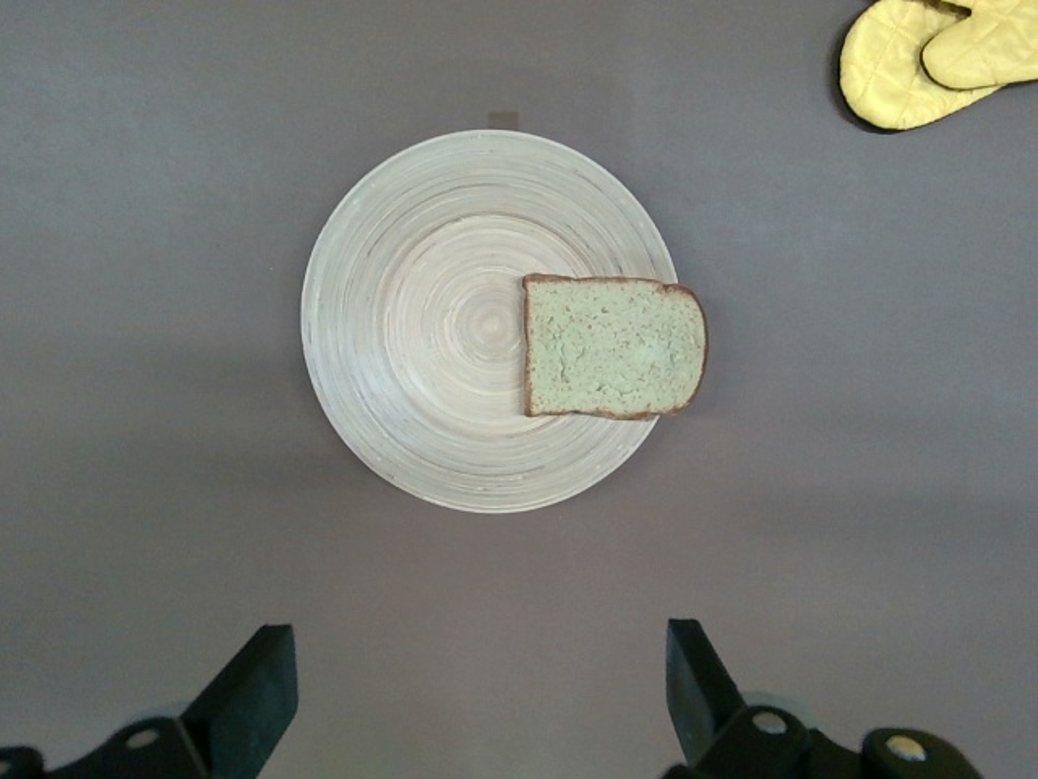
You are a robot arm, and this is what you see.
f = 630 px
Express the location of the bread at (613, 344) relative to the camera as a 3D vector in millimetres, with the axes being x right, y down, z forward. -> (70, -41, 493)
